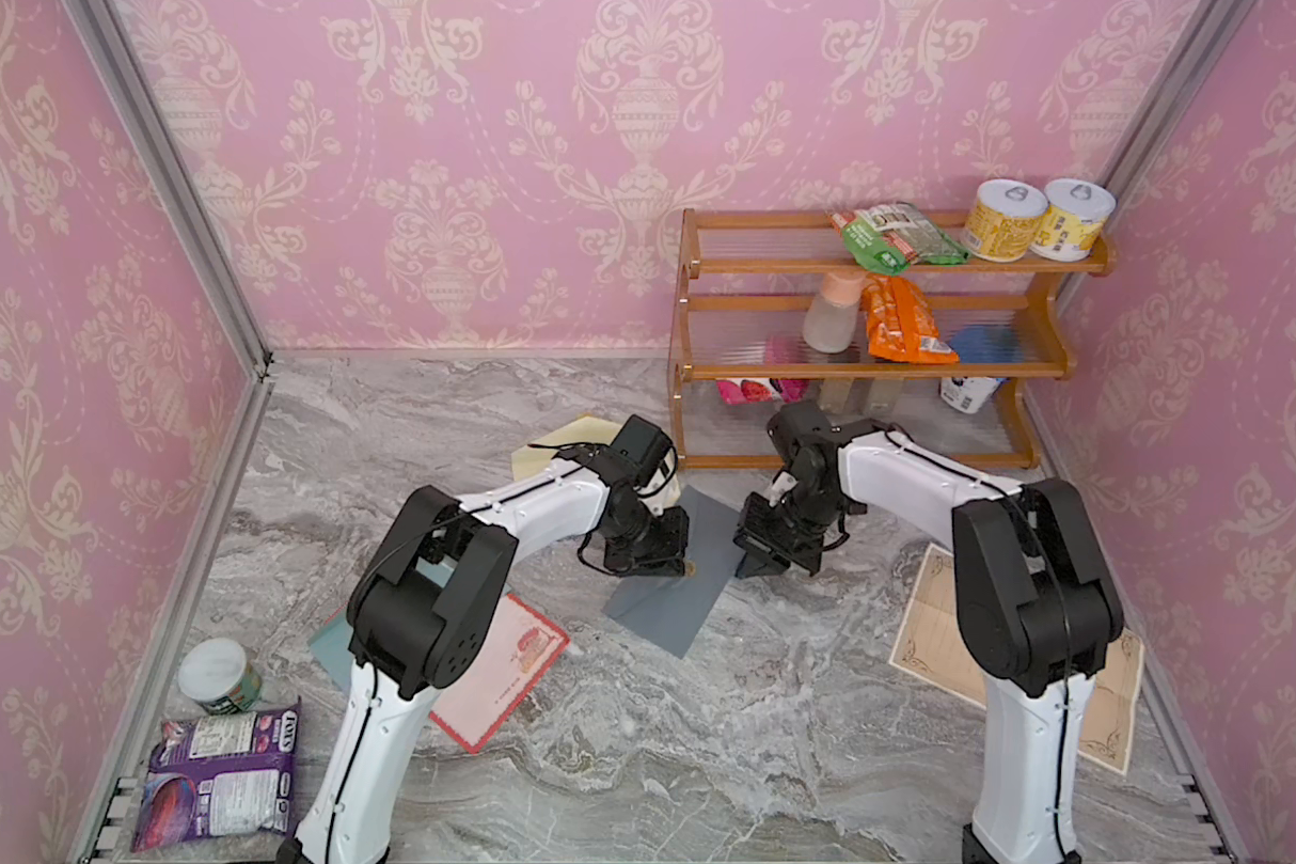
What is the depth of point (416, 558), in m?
0.591
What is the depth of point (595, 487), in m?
0.732
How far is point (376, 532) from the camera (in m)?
1.031
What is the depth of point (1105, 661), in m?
0.571
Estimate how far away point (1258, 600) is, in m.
0.823
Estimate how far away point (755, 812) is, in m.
0.817
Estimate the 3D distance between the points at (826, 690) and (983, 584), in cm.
39.0
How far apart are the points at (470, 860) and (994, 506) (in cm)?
59.9
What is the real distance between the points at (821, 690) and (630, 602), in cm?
23.9
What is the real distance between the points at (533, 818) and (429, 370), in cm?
65.8
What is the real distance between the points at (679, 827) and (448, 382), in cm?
68.5
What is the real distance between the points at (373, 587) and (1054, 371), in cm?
87.0
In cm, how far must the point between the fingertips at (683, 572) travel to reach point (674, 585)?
2.2
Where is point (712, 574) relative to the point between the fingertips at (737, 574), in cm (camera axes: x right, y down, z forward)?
-2.8, 0.3, 1.5
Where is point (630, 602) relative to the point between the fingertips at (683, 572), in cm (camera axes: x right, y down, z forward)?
-6.7, 3.2, -2.3
